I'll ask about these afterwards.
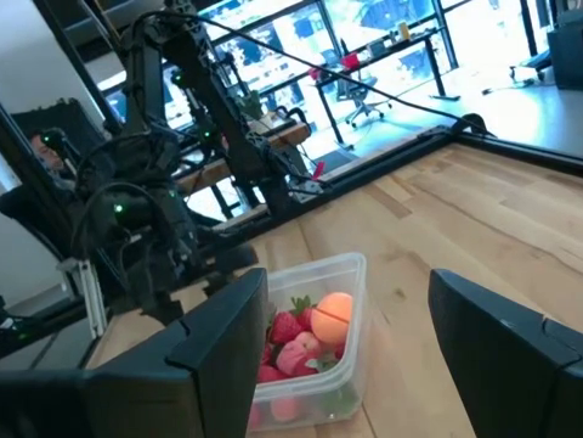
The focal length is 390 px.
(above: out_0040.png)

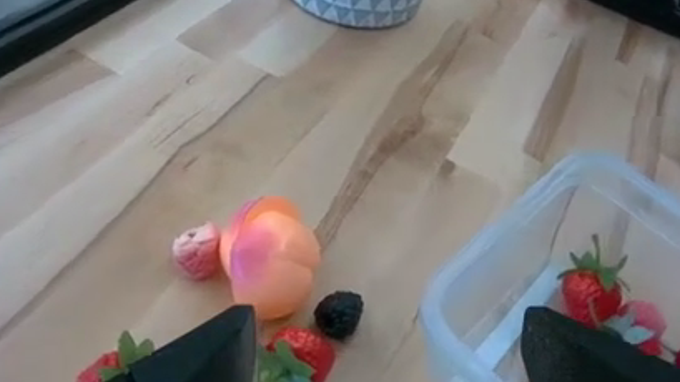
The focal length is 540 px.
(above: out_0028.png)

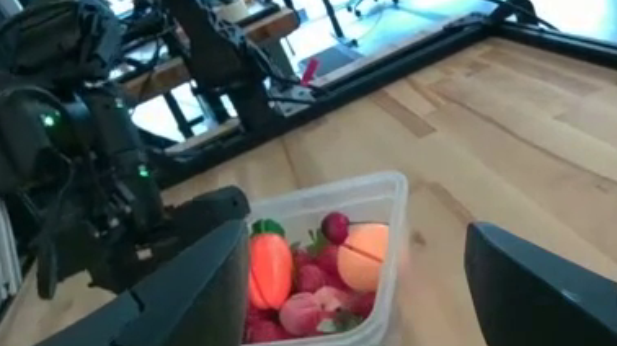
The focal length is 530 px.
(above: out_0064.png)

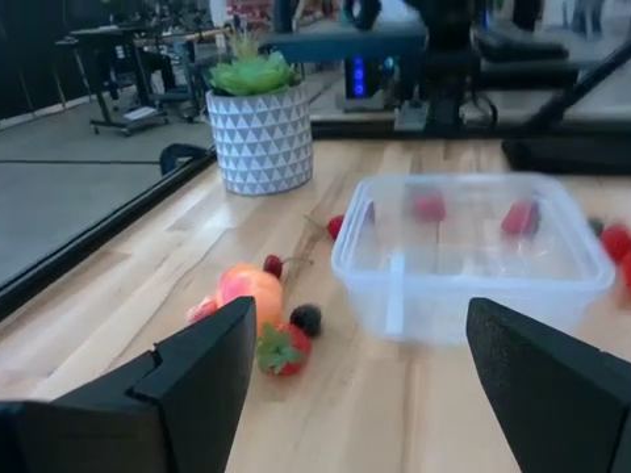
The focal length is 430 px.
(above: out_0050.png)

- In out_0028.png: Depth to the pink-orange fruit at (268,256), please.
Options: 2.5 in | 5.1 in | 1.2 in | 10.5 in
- 10.5 in
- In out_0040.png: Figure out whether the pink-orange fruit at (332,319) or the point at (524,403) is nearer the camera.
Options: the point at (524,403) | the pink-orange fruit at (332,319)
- the point at (524,403)
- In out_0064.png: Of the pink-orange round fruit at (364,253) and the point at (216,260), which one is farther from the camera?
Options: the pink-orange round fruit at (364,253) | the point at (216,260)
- the pink-orange round fruit at (364,253)
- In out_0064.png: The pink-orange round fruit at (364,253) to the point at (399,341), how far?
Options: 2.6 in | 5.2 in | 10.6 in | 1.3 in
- 2.6 in
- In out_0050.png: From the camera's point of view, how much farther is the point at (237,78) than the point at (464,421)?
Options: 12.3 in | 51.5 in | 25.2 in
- 12.3 in
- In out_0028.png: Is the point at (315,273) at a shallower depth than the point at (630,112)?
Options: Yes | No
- Yes
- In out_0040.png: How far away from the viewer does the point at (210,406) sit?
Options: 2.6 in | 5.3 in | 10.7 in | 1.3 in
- 2.6 in
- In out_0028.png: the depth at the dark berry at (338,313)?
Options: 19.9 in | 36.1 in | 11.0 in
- 11.0 in
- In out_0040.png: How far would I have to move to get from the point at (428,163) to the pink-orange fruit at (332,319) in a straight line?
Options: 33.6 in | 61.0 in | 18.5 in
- 18.5 in
